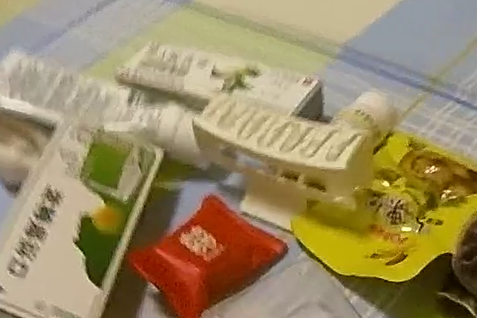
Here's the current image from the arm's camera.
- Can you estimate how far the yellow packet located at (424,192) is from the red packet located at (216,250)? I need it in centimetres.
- 9.8 centimetres.
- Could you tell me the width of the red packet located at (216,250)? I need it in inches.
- 1.5 inches.
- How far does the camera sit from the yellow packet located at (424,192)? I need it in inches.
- 11.3 inches.
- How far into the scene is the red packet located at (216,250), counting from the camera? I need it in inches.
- 10.9 inches.
